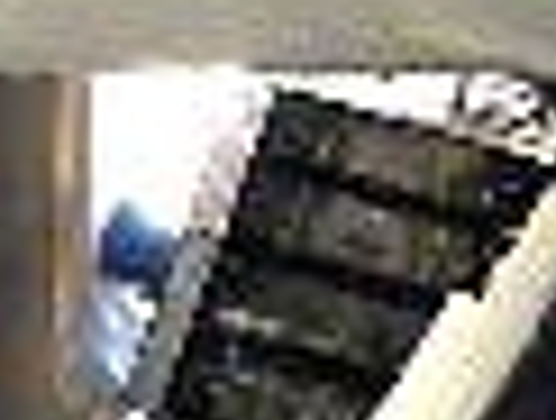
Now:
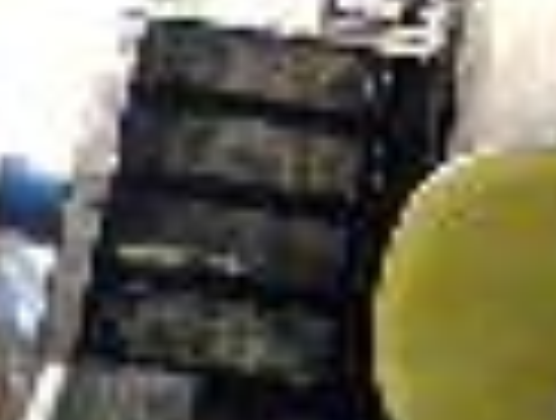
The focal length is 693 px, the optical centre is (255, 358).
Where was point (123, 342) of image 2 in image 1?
[208, 405]
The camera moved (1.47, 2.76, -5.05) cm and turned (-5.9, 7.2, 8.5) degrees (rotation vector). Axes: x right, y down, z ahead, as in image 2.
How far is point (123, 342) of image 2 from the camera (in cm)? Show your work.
Same point in image 1: (208, 405)
Lens distortion: small
Without the rotation = (208, 405) rotated by (5.9, -7.2, -8.5) degrees = (122, 347)
Disparity in y = 347 - 342 = 5 px, too small to triangulate
Depth by eye ~ 376.3 cm
